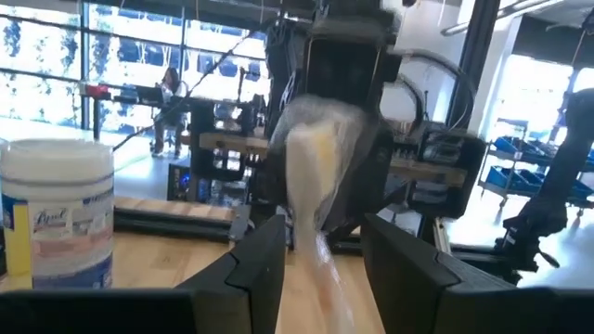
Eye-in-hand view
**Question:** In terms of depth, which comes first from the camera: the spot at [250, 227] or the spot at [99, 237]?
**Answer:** the spot at [99, 237]

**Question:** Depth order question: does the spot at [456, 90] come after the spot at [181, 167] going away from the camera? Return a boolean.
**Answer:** false

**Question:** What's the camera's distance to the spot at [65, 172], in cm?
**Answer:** around 32.9 cm

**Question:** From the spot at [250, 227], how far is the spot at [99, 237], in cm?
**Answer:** around 31.3 cm

